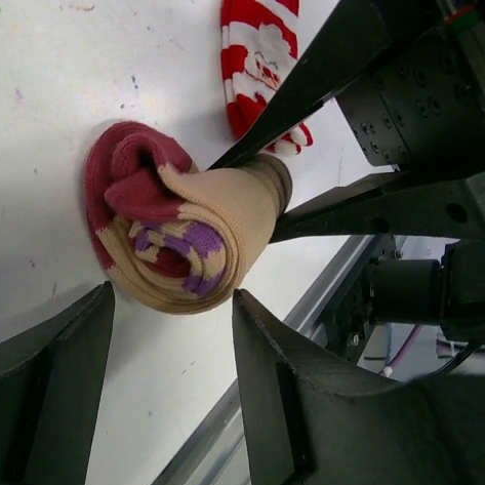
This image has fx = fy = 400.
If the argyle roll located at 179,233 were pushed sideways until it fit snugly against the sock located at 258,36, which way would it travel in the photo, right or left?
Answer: right
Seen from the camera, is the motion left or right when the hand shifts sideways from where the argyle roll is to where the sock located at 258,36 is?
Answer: right
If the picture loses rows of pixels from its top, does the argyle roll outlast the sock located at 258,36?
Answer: yes
